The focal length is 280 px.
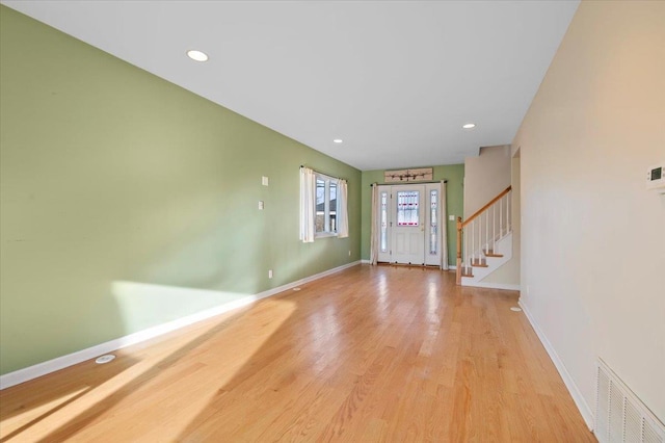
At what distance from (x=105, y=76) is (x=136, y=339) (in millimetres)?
2355

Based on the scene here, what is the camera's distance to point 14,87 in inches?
76.5

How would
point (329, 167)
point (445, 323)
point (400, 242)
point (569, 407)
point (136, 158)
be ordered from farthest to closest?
point (400, 242)
point (329, 167)
point (445, 323)
point (136, 158)
point (569, 407)

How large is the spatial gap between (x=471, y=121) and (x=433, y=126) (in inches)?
19.6

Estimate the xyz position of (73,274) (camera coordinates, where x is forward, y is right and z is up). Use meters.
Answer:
(2.23, -2.04, -0.41)

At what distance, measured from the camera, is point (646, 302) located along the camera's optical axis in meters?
1.11

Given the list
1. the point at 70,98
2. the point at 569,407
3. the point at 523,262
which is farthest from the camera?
the point at 523,262

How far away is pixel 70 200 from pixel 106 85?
1.03 m

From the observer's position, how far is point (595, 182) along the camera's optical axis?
60.9 inches

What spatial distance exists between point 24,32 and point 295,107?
7.62 feet

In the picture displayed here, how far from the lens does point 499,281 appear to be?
15.9 feet

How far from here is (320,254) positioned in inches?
230

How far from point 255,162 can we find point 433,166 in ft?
15.5

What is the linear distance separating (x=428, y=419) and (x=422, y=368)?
588 millimetres

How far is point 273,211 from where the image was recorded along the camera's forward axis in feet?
14.6

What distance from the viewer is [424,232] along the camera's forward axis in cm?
714

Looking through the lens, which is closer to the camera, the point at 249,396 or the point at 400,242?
the point at 249,396

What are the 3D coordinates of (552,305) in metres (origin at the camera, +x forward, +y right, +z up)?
(2.36, 1.84, -0.70)

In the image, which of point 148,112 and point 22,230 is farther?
point 148,112

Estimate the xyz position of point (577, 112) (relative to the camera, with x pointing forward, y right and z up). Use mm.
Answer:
(1821, 1579, 701)

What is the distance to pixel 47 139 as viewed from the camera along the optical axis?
2.09 metres

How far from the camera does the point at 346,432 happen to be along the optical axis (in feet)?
5.02

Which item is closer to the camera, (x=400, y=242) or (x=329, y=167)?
(x=329, y=167)
